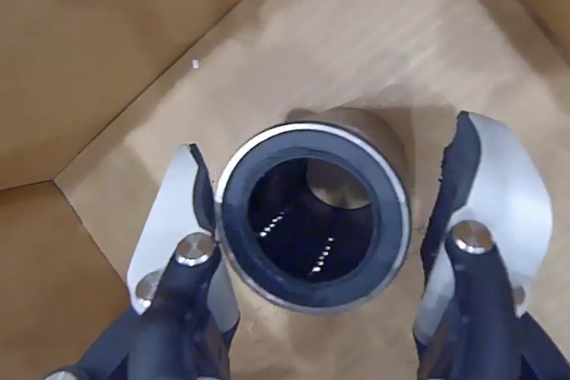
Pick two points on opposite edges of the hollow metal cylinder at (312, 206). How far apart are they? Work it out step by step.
Physical size ≈ 5.1 cm
Edges: (306, 113), (319, 314)
Size in the image = √((319 − 306)² + (314 − 113)²) = 201 px
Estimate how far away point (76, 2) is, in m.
0.11
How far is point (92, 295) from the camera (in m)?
0.18
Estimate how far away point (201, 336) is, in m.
0.08
